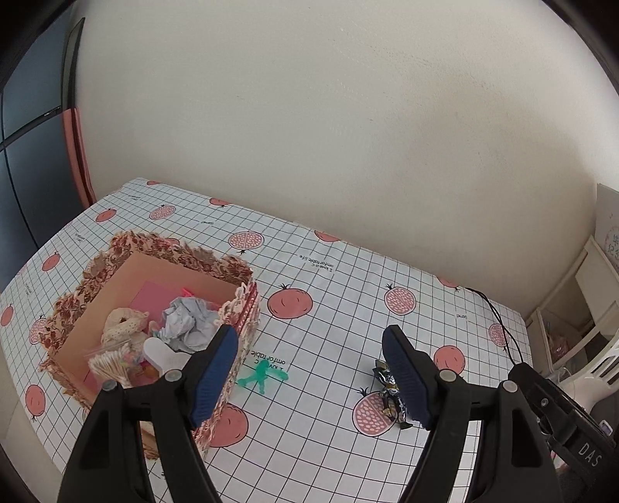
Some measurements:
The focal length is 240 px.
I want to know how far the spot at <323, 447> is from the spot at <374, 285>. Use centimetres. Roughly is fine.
approximately 30cm

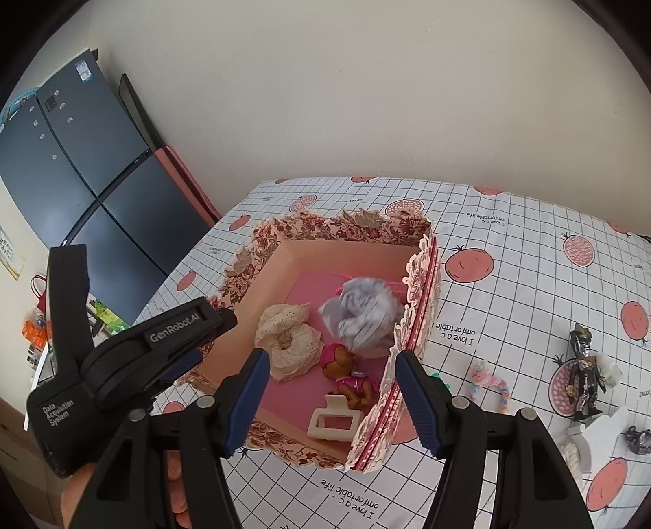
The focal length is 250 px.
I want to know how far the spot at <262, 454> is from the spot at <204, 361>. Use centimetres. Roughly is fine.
approximately 14cm

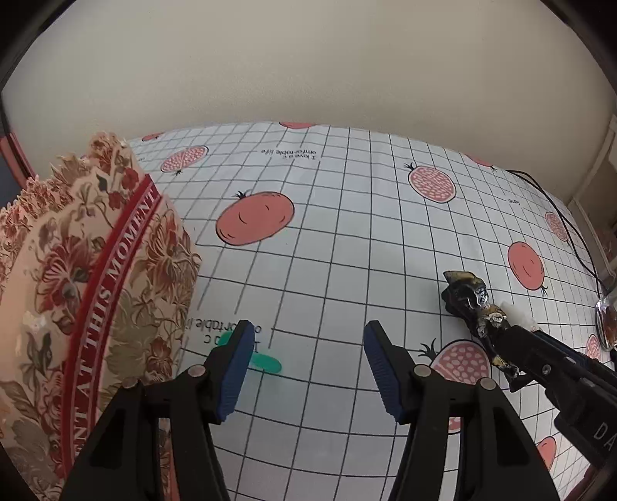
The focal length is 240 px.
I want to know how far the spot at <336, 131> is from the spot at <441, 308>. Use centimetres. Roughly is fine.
approximately 27cm

